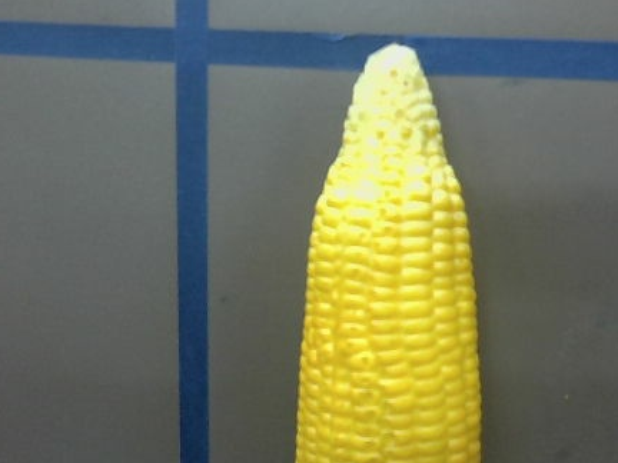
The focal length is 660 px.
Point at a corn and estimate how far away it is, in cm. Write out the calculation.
Pixel: (391, 389)
Opposite edges: (305, 316), (474, 316)
Size in pixels = 474 - 305 = 169 px
True size ≈ 4.2 cm
Depth = focal length × true size / size in pixels = 660 × 4.2 / 169 = 16.4 cm
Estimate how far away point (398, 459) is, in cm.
15.7
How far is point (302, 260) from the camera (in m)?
0.20
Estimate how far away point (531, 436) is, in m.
0.20
